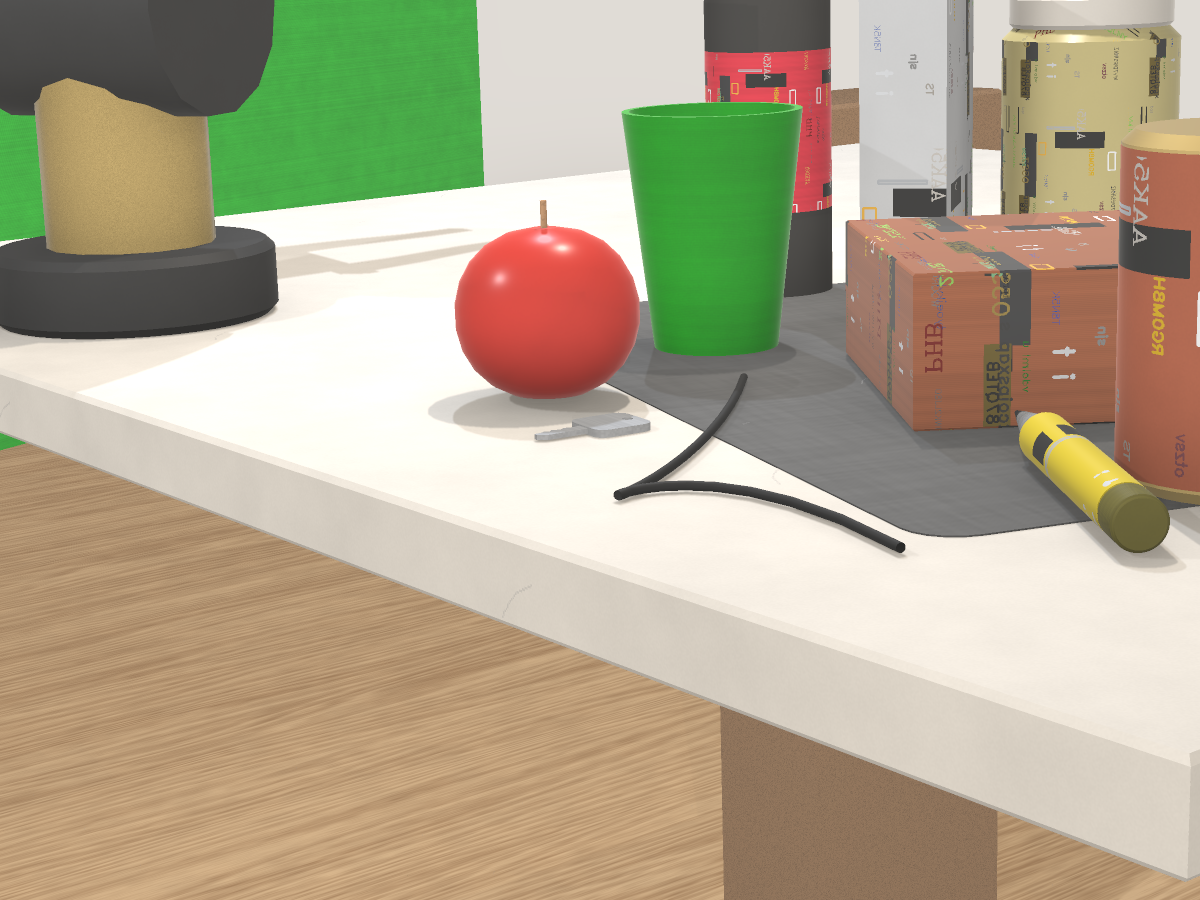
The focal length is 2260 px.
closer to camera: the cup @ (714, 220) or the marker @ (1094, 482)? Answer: The marker is nearer the lens.
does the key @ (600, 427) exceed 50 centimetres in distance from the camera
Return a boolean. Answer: True
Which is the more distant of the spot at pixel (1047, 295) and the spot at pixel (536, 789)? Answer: The spot at pixel (536, 789) is the farther one.
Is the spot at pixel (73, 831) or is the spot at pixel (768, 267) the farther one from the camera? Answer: It would be the spot at pixel (73, 831).
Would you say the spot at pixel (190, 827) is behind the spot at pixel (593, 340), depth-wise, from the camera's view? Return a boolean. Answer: True
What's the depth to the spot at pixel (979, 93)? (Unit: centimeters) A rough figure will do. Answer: 217 centimetres.
